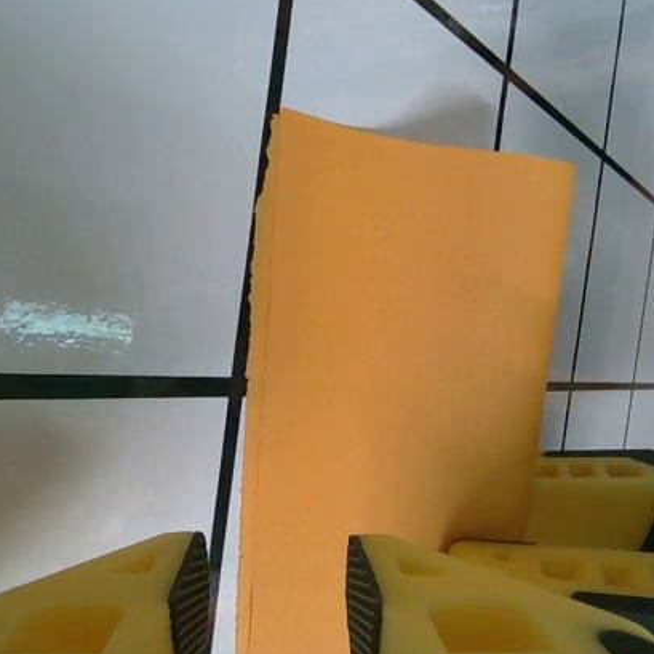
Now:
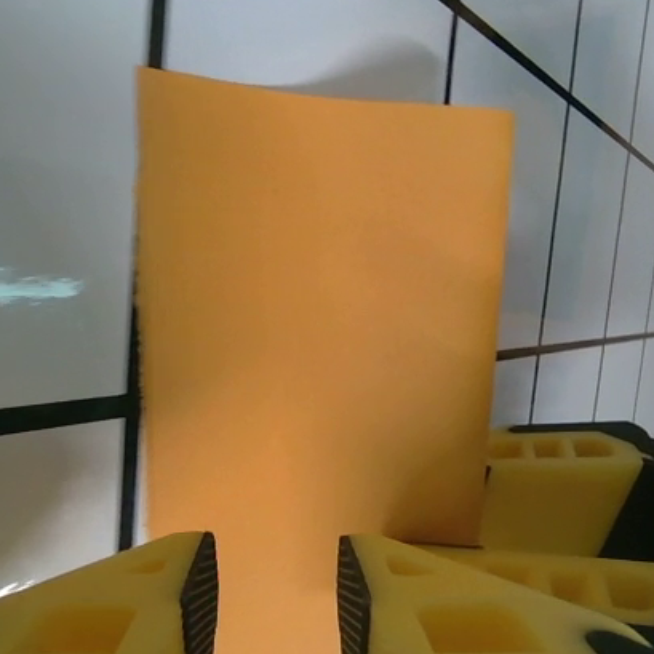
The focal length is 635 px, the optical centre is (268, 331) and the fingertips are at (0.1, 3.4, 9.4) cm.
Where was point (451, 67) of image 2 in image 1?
[501, 122]
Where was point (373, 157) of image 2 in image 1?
[435, 194]
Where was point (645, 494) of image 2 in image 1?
out of view
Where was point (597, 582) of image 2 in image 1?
[642, 570]
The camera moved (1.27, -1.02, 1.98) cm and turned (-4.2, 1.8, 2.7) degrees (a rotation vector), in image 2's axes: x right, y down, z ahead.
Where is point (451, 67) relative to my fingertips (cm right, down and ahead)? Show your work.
Same point in image 1: (501, 122)
Lens distortion: small
Without the rotation = (501, 122) rotated by (4.2, -1.8, -2.7) degrees = (473, 61)
Shift in x = 473 - 451 = 22 px
Pixels from centre = 473 - 268 = 205 px
Depth = (focal length · move right - pixels from centre · move ahead) / shift = (635 · 1.27 - 205 · 1.98) / 22 = (806.45 - 405.9) / 22 = 400.55 / 22 = 18.2 cm
Right of the camera = (x - centre x) · depth / focal length = (451 - 268) · 18.2 / 635 = 5.2 cm
Down from the camera = (y - centre y) · depth / focal length = (67 - 331) · 18.2 / 635 = -7.6 cm
From the fingertips = (right, down, depth) - fingertips = (5.2, -7.6, 18.2) - (0.1, 3.4, 9.4) = (5.1, -11.0, 8.8) cm
Between the fingers? no
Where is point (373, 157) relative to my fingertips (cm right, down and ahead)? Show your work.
Same point in image 1: (435, 194)
Lens distortion: small
Without the rotation = (435, 194) rotated by (4.2, -1.8, -2.7) degrees = (409, 138)
Shift in x = 409 - 373 = 36 px
Pixels from centre = 409 - 268 = 141 px
Depth = (focal length · move right - pixels from centre · move ahead) / shift = (635 · 1.27 - 141 · 1.98) / 36 = (806.45 - 279.18) / 36 = 527.27 / 36 = 14.6 cm
Right of the camera = (x - centre x) · depth / focal length = (373 - 268) · 14.6 / 635 = 2.4 cm
Down from the camera = (y - centre y) · depth / focal length = (157 - 331) · 14.6 / 635 = -4.0 cm
From the fingertips = (right, down, depth) - fingertips = (2.4, -4.0, 14.6) - (0.1, 3.4, 9.4) = (2.3, -7.4, 5.2) cm
Between the fingers? no
